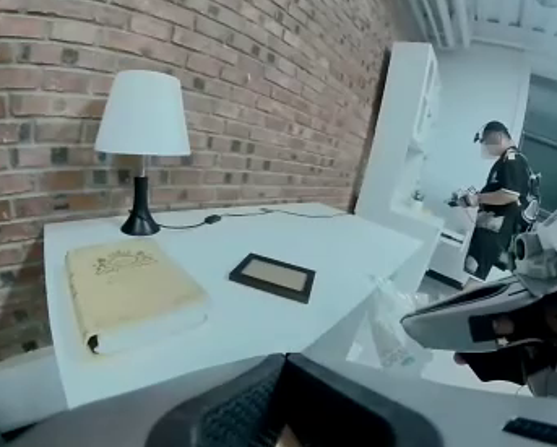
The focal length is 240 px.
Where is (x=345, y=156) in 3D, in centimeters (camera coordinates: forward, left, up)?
(153.5, -42.7, 43.3)

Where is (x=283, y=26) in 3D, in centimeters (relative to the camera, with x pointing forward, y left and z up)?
(82.6, -1.8, 77.0)

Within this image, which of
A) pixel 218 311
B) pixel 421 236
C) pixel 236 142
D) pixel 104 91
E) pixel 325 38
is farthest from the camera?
pixel 421 236

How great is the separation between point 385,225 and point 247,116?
1.252 metres

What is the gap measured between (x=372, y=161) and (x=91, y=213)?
166.2 centimetres

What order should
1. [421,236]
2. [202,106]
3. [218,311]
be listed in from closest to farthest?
[218,311], [202,106], [421,236]

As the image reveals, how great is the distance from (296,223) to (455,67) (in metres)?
2.832

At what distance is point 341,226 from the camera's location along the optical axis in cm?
98.6

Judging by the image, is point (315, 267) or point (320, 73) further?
point (320, 73)

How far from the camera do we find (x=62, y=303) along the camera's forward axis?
10.86 inches

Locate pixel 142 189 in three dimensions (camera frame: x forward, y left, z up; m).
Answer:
(0.544, 0.326, 0.085)

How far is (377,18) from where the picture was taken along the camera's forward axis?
4.279ft

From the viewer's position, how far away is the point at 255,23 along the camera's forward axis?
739 mm

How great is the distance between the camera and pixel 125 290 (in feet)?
0.928

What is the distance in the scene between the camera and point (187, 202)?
799 millimetres

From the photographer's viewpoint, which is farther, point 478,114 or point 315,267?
point 478,114

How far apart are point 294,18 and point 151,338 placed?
1163 mm

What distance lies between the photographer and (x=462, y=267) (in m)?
2.339

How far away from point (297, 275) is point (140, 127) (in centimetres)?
42.9

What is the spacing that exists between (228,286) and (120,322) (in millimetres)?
208

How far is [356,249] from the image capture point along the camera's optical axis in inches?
29.30

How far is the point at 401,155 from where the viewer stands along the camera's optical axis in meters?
1.542

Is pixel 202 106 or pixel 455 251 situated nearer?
pixel 202 106
